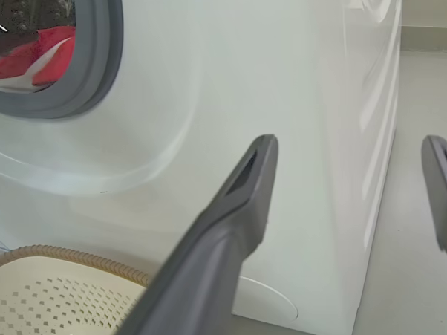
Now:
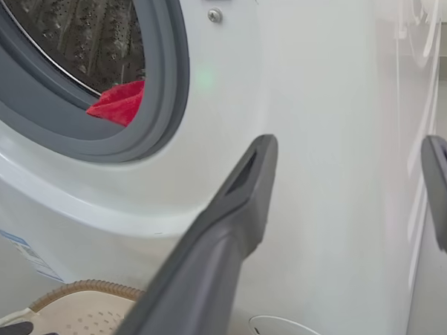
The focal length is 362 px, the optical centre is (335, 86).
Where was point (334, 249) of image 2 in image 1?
[280, 200]
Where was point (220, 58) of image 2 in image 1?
out of view
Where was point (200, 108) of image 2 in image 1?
[137, 54]
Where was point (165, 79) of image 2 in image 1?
[96, 21]
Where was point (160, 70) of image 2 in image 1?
[90, 12]
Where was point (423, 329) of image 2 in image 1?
[379, 284]
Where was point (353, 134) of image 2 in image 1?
[292, 74]
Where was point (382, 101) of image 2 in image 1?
[321, 38]
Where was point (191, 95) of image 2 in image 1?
[126, 40]
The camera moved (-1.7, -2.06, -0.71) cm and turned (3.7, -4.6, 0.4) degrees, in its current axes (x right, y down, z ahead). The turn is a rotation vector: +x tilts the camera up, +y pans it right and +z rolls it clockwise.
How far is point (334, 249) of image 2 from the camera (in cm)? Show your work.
In image 1: (280, 200)
Lens distortion: small
Corrected for the turn = (280, 200) rotated by (-3.7, 4.6, -0.4) degrees = (309, 225)
Disparity in x = 309 − 334 = -25 px
Pixels from centre = 309 − 335 = -26 px
Depth = (focal length × move right − pixels from centre × move ahead) / disparity = (362 × (-1.7) − (-26) × (-0.71)) / (-25) = (-615.4 − 18.46) / (-25) = -633.86 / (-25) = 25.4 cm
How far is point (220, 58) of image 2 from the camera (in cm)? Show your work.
In image 1: out of view, so can't triangulate
Depth by eye ≈ 22.6 cm
